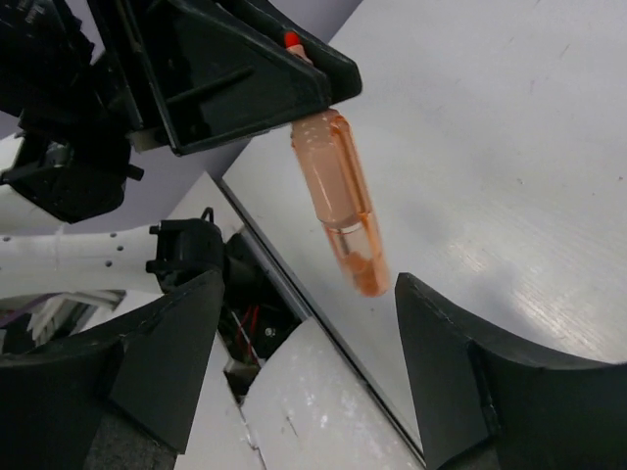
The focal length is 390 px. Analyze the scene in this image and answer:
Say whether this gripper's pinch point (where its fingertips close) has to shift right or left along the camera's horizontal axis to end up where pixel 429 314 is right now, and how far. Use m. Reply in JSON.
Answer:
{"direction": "right", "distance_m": 0.035}

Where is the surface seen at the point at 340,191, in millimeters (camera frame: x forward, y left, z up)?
(156, -7, 17)

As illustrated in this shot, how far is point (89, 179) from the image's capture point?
0.872ft

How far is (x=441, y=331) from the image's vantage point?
0.309 feet

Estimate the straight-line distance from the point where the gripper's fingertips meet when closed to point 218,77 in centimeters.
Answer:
9.1

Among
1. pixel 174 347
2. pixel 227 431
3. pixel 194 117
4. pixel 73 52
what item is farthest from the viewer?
pixel 227 431

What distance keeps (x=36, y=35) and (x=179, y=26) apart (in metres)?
0.098

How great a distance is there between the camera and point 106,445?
0.245ft

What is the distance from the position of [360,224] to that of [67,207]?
9.38 inches

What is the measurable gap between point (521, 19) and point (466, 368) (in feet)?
1.631

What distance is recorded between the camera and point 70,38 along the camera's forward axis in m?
0.210

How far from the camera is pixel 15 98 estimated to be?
8.61 inches

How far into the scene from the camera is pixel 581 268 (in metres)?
0.310

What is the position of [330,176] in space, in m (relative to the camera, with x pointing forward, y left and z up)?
(0.154, -0.003, 0.022)

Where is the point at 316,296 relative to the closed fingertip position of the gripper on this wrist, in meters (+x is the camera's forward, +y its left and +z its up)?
(0.313, 0.000, -0.058)

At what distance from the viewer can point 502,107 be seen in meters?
0.411

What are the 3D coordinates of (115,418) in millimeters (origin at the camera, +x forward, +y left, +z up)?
(76, 41, -37)

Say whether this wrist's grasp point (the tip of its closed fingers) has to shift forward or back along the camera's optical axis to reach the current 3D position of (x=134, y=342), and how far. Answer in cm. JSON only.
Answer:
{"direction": "back", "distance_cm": 6.5}

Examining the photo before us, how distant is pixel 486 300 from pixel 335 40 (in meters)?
0.506

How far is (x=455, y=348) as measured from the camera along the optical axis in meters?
0.085

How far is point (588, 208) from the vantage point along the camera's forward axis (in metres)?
0.324

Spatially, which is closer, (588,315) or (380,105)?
(588,315)

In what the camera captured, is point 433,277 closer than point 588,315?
No

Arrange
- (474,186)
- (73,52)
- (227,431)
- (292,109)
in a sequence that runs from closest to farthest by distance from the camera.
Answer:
1. (292,109)
2. (73,52)
3. (474,186)
4. (227,431)

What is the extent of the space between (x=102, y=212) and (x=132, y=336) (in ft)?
0.828

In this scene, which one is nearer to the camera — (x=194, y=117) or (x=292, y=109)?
(x=292, y=109)

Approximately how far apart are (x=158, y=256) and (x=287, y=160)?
0.265m
